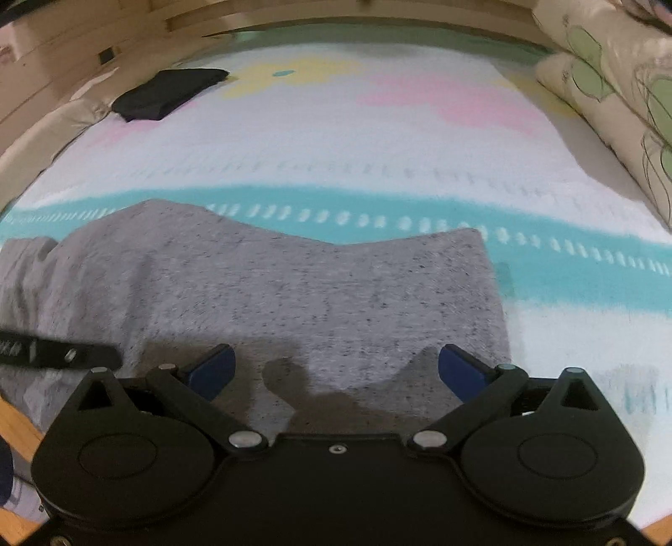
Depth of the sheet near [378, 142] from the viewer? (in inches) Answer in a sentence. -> Along the camera's viewing axis, the sheet near [378, 142] is 14.8 inches out.
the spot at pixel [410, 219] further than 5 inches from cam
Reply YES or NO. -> YES
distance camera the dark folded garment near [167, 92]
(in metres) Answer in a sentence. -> The distance between the lens and the dark folded garment near [167, 92] is 0.555 metres.
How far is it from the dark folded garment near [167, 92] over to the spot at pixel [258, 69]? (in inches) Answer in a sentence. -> The spot at pixel [258, 69] lies at a distance from the dark folded garment near [167, 92] of about 9.7 inches.
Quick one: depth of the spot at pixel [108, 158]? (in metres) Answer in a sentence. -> The spot at pixel [108, 158] sits 0.452 metres from the camera.
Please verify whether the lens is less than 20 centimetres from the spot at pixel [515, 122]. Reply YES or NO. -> NO
